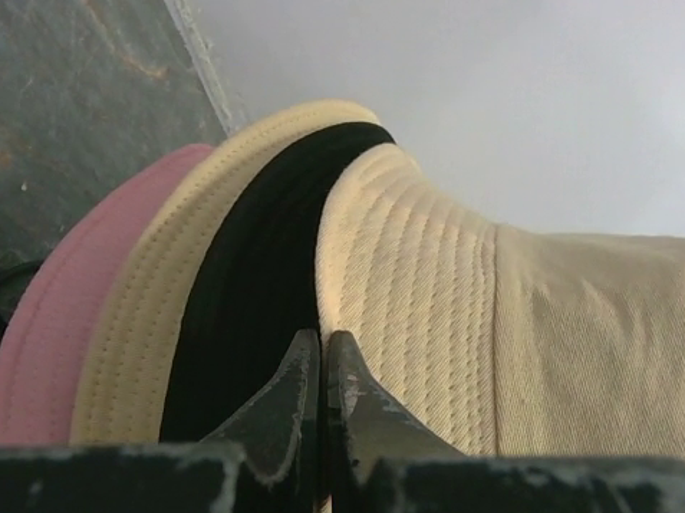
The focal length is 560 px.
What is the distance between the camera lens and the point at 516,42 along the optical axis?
1.718 ft

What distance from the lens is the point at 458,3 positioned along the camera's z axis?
49.7cm

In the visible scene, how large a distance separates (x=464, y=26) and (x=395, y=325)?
42.3 cm

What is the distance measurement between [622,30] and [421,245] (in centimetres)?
44.3

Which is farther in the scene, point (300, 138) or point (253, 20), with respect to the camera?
point (253, 20)

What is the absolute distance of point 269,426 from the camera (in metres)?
0.09

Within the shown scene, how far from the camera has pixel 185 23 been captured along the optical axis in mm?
502

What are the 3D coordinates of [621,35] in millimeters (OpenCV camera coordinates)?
(254, -202, 515)

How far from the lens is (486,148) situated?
61.4 centimetres

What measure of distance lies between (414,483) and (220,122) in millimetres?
577

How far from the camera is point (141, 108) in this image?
0.42 metres

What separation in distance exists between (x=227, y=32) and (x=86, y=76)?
195 mm

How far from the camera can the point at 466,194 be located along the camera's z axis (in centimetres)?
66.5

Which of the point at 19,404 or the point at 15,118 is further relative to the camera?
the point at 15,118

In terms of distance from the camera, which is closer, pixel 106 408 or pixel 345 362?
pixel 345 362

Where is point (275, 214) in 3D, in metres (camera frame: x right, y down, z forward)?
(-0.021, -0.013, 0.178)

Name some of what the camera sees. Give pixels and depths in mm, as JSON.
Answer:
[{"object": "pink brim", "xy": [52, 342], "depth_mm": 174}, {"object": "beige brim", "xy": [152, 328], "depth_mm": 164}]

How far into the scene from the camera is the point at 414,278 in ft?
0.59
